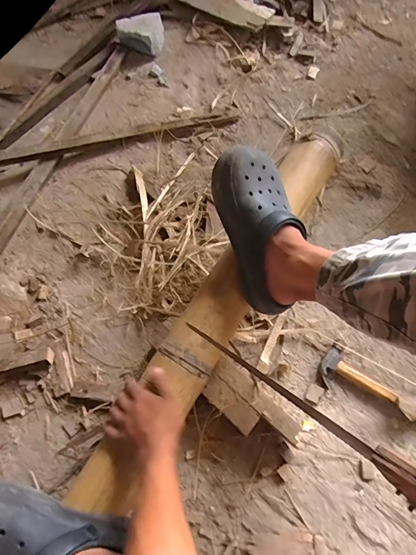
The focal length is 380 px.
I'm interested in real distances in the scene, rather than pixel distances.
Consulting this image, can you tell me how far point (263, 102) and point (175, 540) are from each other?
102.7cm

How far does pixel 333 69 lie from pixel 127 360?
3.266ft

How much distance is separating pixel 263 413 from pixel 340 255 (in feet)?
1.014

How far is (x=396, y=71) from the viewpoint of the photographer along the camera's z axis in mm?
1079

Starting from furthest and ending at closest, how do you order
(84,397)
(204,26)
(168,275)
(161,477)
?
(204,26), (168,275), (84,397), (161,477)

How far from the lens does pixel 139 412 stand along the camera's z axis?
53.5 centimetres

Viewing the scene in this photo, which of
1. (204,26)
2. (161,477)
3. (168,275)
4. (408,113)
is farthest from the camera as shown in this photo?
(204,26)

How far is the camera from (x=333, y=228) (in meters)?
0.877

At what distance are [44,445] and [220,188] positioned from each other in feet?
1.830

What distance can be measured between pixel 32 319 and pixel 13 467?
0.911ft

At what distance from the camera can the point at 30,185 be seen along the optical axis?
2.887 ft

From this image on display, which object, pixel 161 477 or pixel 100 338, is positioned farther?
pixel 100 338

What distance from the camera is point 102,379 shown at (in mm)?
730

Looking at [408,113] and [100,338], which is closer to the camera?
[100,338]

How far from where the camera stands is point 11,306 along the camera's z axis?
0.789 meters

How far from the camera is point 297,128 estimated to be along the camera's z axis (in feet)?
3.274

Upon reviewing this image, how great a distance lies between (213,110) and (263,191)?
1.826ft

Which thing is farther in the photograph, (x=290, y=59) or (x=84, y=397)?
(x=290, y=59)

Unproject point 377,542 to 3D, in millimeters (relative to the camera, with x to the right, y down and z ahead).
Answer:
(280, 438, 614)

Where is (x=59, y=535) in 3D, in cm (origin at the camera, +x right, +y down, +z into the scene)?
(-17.9, 31.2, 45.1)

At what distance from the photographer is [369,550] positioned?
0.611 m

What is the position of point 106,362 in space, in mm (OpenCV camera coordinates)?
(-202, 170, 748)

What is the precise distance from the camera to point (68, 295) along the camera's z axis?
0.818m
